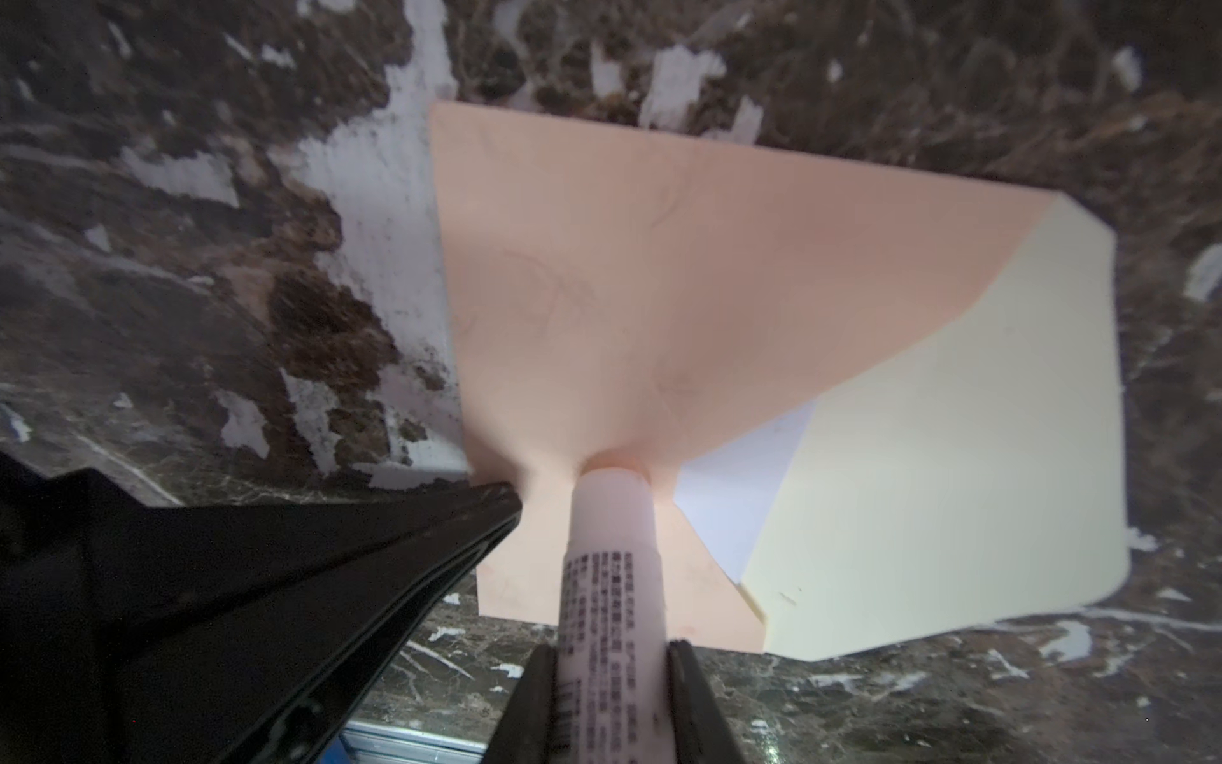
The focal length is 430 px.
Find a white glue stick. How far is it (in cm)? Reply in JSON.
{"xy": [613, 725], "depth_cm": 7.5}
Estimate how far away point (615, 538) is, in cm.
9.8
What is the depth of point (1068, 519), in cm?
11.8
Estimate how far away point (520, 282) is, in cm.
9.5
